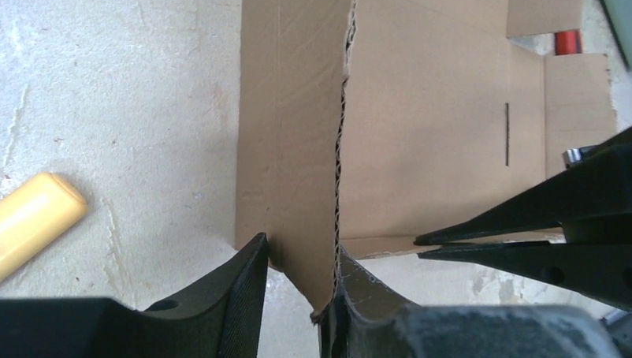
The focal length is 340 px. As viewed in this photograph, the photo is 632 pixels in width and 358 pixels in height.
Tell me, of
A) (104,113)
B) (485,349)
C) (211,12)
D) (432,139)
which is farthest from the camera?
(432,139)

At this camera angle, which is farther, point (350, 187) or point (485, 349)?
point (350, 187)

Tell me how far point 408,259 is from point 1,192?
0.242 meters

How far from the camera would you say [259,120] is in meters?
0.159

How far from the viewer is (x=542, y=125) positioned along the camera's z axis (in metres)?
0.348

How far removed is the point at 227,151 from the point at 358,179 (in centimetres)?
9.0

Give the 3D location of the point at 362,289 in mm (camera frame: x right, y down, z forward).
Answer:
(12, 29, 89)

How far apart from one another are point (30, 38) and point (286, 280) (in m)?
0.174

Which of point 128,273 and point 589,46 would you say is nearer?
point 128,273

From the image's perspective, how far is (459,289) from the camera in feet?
0.942

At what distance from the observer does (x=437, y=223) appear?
26.8 centimetres

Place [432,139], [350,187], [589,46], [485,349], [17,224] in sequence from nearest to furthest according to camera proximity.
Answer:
[485,349], [17,224], [350,187], [432,139], [589,46]

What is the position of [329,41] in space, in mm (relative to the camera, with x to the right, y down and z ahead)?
(4, -41, 102)

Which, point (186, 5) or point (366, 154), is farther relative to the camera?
point (366, 154)

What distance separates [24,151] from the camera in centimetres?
14.4

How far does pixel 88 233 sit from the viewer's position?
0.156 metres

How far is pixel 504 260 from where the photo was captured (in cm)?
15.8

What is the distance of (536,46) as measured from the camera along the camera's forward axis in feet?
1.156

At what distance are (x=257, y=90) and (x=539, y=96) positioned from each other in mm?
318

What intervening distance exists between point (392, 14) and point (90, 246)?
0.783 ft

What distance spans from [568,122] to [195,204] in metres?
0.366

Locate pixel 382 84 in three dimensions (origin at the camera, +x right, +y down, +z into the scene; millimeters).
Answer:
(47, -67, 241)

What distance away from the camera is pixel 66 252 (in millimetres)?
152
